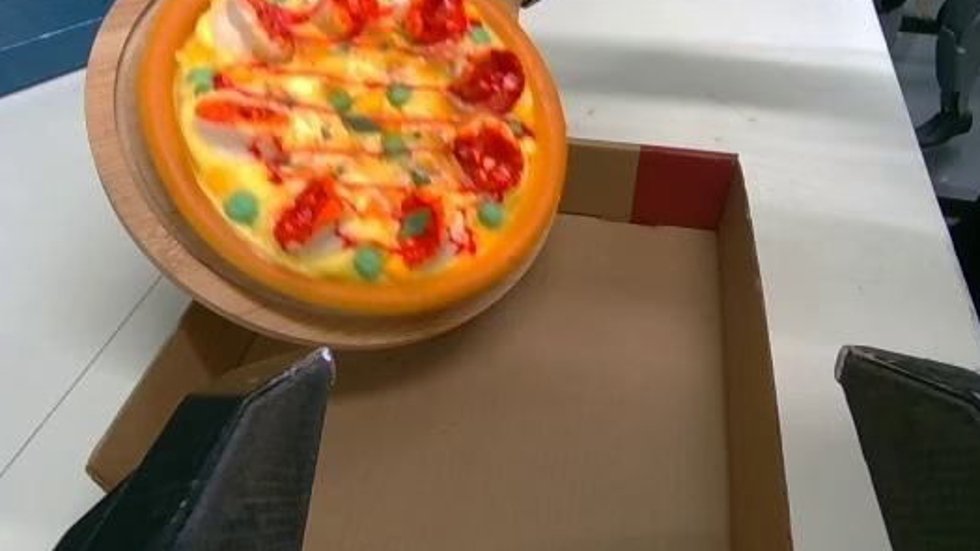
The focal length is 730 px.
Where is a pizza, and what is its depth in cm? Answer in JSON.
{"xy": [353, 105], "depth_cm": 28.8}
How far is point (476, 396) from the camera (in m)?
0.300
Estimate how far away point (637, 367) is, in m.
0.309
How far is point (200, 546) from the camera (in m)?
0.062
